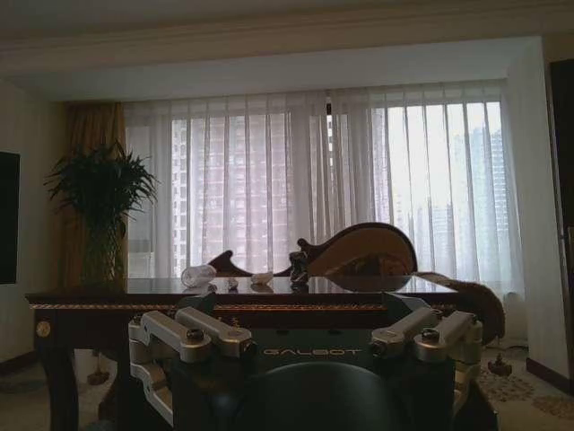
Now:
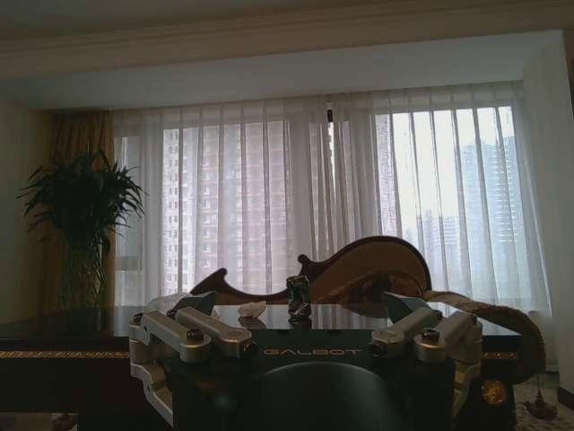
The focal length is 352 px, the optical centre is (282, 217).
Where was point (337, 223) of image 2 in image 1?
[334, 209]
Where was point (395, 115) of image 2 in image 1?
[389, 109]
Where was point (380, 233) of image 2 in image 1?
[374, 219]
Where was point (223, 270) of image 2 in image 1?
[229, 252]
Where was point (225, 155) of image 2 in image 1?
[230, 144]
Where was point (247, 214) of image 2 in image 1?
[249, 200]
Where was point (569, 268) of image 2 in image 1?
[540, 253]
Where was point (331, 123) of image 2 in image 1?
[330, 116]
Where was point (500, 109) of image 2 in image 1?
[488, 104]
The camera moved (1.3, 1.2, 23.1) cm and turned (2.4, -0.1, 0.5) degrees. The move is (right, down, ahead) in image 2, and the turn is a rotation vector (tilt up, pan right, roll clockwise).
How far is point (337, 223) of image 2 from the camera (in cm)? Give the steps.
In image 1: (334, 209)
Lens distortion: small
Corrected for the turn = (334, 209) rotated by (-2.4, 0.1, -0.5) degrees = (335, 223)
Disparity in x = 335 - 337 = -2 px, too small to triangulate
Depth ~ 291.2 cm
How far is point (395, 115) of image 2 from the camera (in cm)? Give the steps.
In image 1: (389, 109)
Lens distortion: small
Corrected for the turn = (389, 109) rotated by (-2.4, 0.1, -0.5) degrees = (388, 124)
Disparity in y = 124 - 115 = 9 px, too small to triangulate
Depth ~ 298.9 cm
